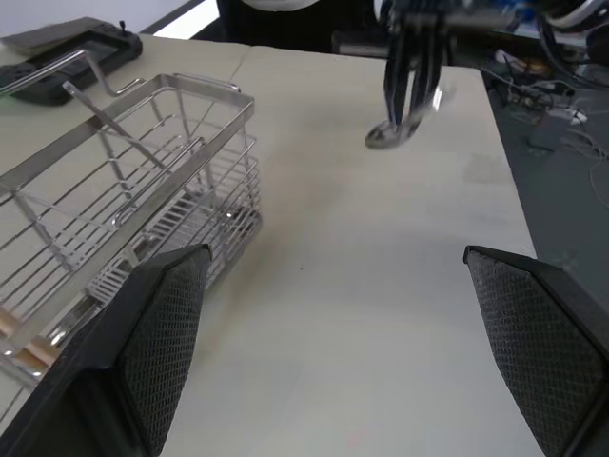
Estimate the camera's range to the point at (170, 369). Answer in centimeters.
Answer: It's 7.3 centimeters away.
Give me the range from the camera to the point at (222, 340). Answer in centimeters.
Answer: That's 28.7 centimeters.
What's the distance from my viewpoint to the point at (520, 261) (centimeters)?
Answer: I'd say 8.2 centimeters.
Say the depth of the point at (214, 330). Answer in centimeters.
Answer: I'd estimate 29.2 centimeters.
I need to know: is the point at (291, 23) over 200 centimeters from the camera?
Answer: No
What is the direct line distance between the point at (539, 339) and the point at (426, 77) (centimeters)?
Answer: Somewhere around 24.1 centimeters.
